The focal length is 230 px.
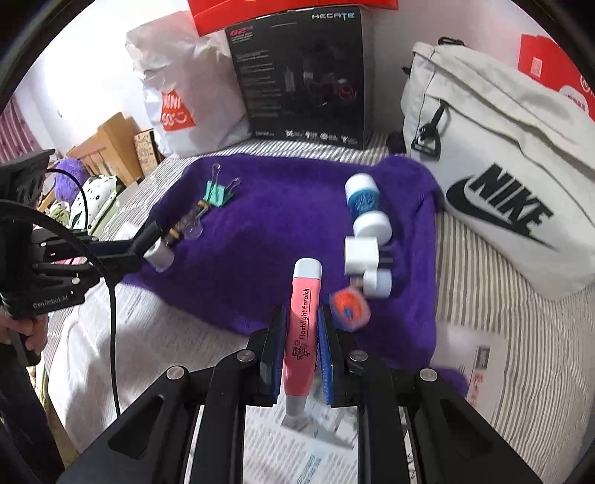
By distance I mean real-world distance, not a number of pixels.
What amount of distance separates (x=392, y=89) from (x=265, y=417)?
0.46 meters

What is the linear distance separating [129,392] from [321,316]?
22.6cm

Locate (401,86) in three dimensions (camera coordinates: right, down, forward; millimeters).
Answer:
(159, -270, 272)

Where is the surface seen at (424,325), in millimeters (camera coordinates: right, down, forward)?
(86, 51, 139)

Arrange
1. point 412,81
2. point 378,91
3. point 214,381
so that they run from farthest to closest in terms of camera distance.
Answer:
point 378,91, point 412,81, point 214,381

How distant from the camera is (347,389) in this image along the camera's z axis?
67 millimetres

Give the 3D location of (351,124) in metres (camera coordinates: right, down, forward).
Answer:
(0.074, -0.194, 0.302)

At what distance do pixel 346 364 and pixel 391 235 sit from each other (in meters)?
0.17

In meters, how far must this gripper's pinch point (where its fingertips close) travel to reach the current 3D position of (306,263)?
0.03

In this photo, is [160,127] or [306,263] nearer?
[306,263]

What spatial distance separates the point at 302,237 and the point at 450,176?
176mm

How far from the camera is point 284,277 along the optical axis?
21.4 centimetres

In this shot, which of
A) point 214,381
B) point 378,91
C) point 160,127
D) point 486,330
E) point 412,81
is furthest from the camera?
point 160,127

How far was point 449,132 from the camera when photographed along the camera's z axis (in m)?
0.17

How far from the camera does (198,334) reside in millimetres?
195

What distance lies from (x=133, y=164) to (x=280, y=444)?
99.5 cm

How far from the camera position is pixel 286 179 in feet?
0.95

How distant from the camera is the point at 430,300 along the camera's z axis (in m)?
0.15

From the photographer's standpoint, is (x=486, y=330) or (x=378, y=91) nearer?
(x=486, y=330)

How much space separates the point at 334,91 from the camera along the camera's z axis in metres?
0.27

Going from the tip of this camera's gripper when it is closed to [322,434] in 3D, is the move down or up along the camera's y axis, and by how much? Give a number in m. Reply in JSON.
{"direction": "down", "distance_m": 0.101}

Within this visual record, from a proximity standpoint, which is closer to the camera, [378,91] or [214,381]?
[214,381]

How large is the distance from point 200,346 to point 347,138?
0.34 meters

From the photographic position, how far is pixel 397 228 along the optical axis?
225 mm

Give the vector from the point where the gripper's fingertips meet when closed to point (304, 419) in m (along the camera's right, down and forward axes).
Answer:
(0.000, 0.092, 0.014)

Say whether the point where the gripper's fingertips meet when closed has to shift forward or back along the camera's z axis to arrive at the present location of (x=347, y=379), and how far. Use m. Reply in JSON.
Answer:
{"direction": "back", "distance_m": 0.058}

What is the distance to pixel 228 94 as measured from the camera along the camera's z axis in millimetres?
312
